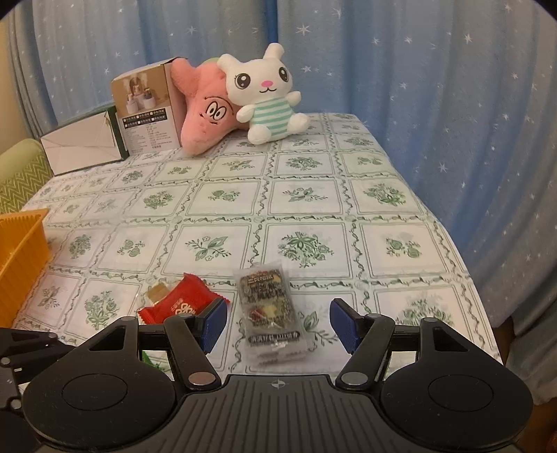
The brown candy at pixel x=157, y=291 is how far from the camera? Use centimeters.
21.8cm

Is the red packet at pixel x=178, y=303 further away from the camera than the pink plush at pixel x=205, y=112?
no

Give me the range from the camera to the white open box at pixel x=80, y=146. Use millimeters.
450mm

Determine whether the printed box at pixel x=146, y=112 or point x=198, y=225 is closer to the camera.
point x=198, y=225

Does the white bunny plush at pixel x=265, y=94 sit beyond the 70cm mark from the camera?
no

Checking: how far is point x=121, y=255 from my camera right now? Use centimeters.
27.0cm

